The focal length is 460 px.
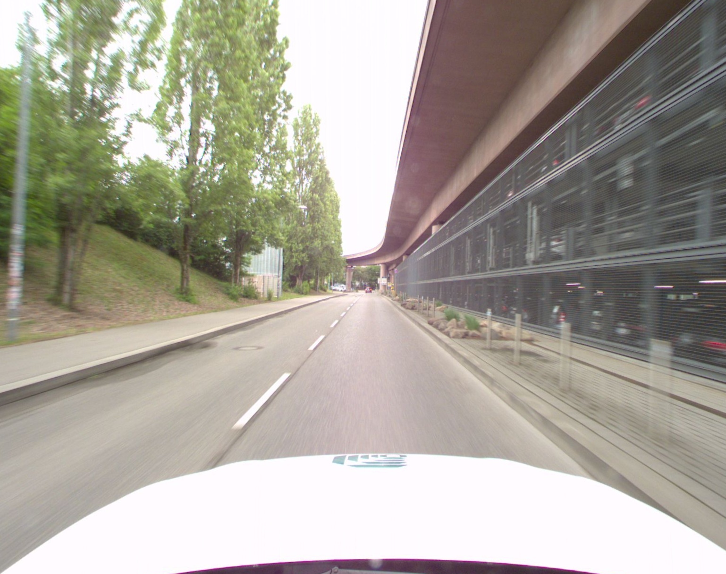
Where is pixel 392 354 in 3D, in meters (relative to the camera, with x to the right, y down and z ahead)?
(0.66, 1.50, 10.28)

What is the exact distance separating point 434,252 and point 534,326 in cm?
2426

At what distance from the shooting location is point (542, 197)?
540 inches

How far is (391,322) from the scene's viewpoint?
19.2m

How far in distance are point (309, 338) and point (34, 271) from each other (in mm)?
11162

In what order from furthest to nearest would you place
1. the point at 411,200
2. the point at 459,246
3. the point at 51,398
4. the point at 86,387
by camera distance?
the point at 411,200 → the point at 459,246 → the point at 86,387 → the point at 51,398

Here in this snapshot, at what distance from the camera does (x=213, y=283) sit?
3461 cm

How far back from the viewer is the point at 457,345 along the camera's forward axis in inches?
420

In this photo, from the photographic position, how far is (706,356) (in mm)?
6786

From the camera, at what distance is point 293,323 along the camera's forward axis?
61.0ft

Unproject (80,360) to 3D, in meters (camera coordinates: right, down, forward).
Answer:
(-5.02, 1.29, 8.18)

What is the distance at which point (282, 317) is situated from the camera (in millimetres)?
22124

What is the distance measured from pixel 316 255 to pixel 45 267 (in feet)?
163

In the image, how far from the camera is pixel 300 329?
641 inches

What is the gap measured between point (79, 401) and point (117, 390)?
0.72 m

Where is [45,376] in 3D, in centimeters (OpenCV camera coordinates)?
(-464, 129, 673)

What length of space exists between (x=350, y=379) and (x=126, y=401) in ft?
10.8

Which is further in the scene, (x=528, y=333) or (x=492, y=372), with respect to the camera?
(x=528, y=333)

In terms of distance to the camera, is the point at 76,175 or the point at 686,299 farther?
the point at 76,175

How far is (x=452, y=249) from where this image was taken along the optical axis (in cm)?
2949

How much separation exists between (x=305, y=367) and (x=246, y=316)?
11.8 metres

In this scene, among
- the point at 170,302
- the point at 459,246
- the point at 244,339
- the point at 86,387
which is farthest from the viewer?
the point at 459,246

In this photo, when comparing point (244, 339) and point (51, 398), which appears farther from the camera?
point (244, 339)
